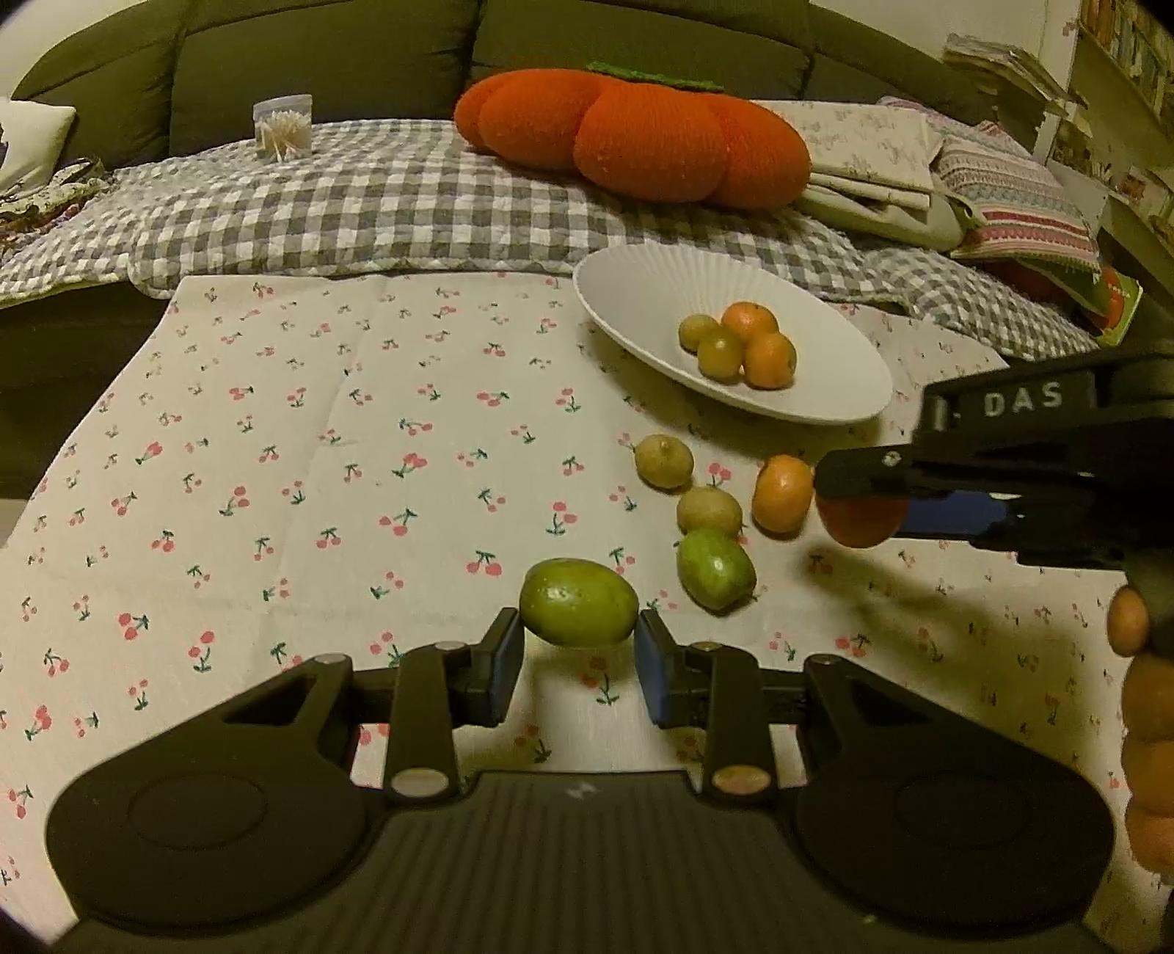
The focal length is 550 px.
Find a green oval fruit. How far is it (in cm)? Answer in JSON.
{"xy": [579, 599], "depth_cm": 14.1}
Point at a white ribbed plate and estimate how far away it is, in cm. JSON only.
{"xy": [646, 293], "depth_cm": 34.6}
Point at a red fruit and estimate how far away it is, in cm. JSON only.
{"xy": [861, 525], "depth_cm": 17.3}
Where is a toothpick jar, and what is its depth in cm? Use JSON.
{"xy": [282, 124], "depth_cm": 42.7}
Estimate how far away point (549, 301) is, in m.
0.364
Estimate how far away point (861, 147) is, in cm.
53.8
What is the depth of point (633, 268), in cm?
34.9
